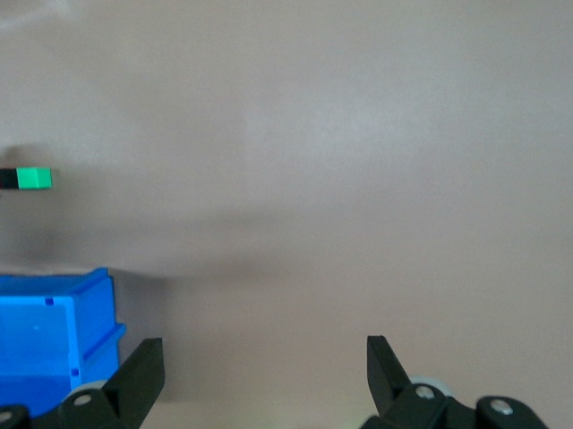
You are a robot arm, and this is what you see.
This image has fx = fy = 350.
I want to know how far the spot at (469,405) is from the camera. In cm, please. 68.8 centimeters
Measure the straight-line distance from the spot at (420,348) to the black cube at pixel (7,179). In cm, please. 82.4 centimeters
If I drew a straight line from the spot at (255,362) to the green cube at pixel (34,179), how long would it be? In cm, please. 53.3 centimeters
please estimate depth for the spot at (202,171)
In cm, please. 63.5 centimeters
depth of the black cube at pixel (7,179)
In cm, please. 60.7 centimeters
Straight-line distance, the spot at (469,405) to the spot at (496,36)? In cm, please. 69.6 centimeters
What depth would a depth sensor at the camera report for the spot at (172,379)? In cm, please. 70.1 centimeters
